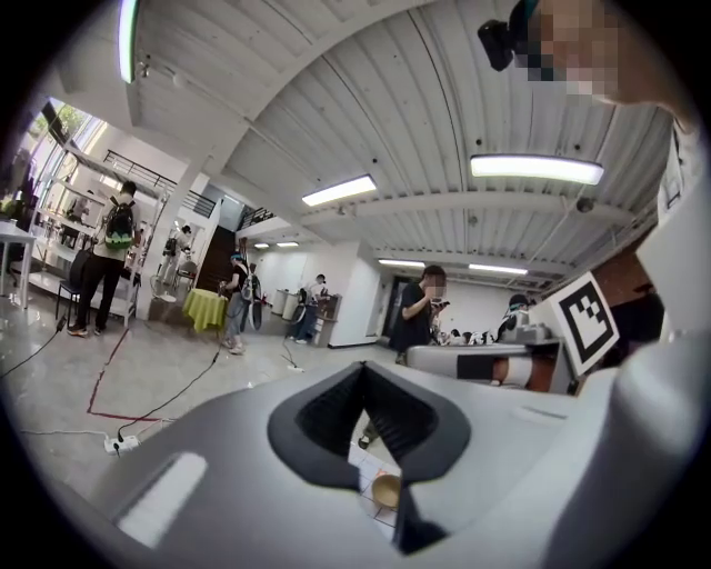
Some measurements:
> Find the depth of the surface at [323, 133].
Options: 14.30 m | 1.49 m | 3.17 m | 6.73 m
1.49 m
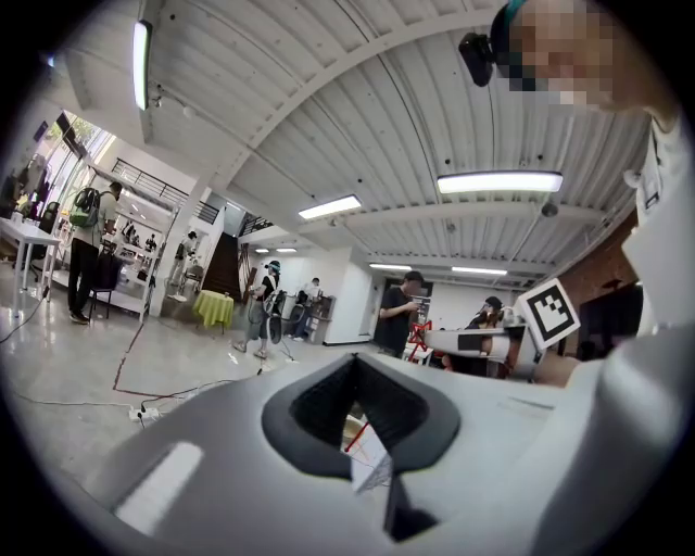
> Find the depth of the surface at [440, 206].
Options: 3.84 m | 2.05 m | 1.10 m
2.05 m
